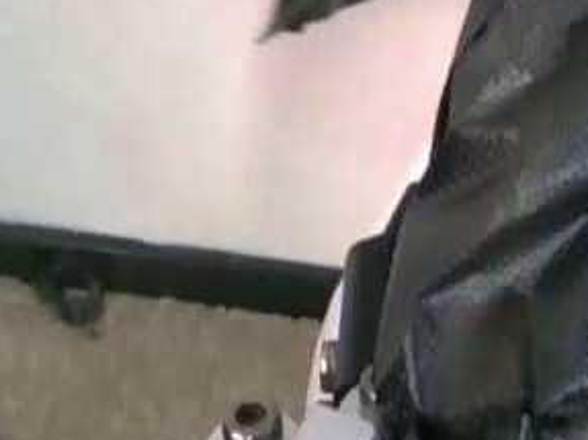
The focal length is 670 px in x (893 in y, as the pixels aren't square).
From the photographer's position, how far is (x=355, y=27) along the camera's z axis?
424mm

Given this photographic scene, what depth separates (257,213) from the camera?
1.740ft

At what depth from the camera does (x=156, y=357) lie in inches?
21.85

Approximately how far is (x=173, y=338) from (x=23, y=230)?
12.9 cm

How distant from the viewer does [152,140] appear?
0.481 metres

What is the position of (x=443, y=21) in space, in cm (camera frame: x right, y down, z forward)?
(9.8, -9.6, 42.1)

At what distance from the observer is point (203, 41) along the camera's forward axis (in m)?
0.431

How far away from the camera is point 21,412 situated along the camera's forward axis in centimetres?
51.1

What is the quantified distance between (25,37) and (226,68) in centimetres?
11.9

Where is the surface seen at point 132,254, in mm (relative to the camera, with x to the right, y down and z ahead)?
(-124, 21, 547)

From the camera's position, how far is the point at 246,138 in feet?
1.577

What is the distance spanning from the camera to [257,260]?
56.6 centimetres

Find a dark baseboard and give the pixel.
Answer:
(39, 260)

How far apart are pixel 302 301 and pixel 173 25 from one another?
238 mm

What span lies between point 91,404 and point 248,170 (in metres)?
0.179
